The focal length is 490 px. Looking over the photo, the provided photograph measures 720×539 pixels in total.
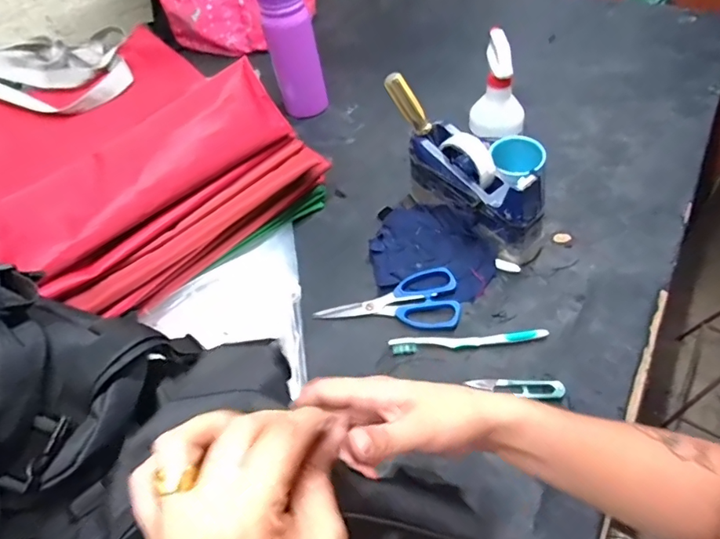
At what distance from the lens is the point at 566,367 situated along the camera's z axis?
521 mm

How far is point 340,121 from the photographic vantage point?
87.0 cm

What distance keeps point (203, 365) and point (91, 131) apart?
572mm

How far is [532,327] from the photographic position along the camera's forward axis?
1.831ft

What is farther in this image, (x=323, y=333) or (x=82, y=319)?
(x=323, y=333)

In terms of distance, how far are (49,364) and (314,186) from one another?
39.3cm

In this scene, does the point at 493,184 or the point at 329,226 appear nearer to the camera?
the point at 493,184

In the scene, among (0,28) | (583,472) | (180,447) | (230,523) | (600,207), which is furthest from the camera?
(0,28)

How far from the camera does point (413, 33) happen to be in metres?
0.966

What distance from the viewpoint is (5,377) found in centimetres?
38.4

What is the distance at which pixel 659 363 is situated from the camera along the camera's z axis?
1361 millimetres

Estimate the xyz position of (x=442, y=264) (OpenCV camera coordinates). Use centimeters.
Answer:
(11.1, -0.6, 62.9)

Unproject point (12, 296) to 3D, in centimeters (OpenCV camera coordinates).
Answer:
(-27.8, 2.2, 43.0)

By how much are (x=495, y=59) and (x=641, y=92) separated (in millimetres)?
370

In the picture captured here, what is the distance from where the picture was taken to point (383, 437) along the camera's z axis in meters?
0.281

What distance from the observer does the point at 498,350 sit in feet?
1.793

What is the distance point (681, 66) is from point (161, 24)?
3.463ft

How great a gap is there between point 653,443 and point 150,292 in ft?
1.776

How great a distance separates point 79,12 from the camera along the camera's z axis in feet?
3.641

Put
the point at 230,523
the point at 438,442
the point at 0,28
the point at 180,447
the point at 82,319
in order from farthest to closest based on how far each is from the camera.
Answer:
the point at 0,28, the point at 82,319, the point at 438,442, the point at 180,447, the point at 230,523

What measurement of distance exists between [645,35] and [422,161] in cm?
66.2

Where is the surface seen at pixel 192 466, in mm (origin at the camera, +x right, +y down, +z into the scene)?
(-68, 82, 215)

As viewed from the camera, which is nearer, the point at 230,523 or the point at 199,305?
the point at 230,523
